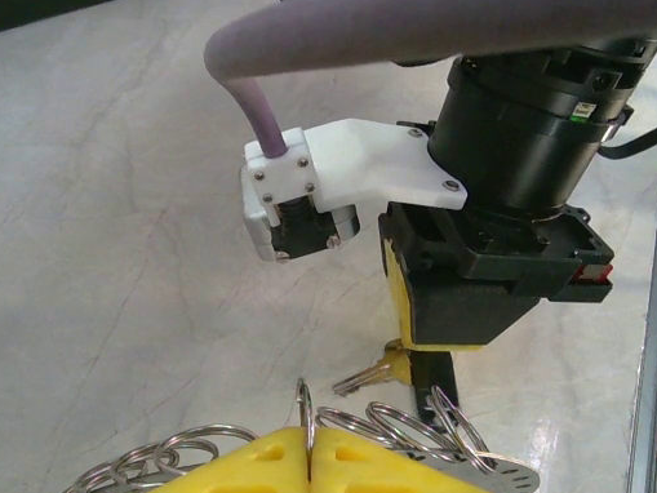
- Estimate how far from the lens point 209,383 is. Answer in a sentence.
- From the viewpoint of this photo, point 209,383 is 24 centimetres away.
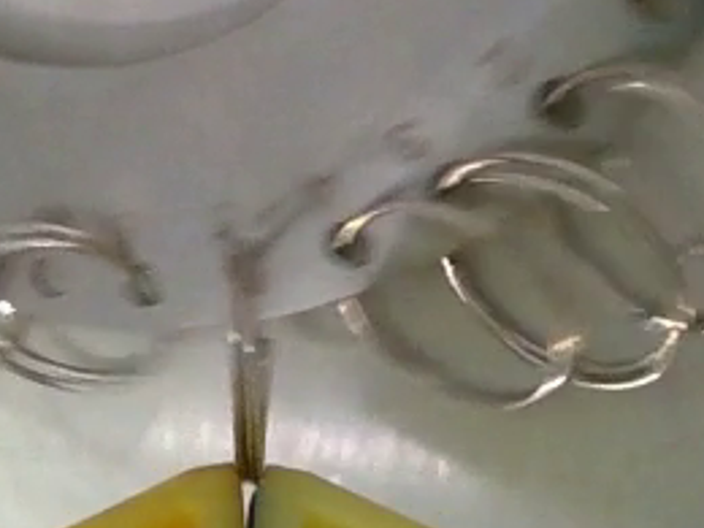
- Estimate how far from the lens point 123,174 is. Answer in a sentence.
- From the viewpoint of this photo, point 123,174 is 11 centimetres away.
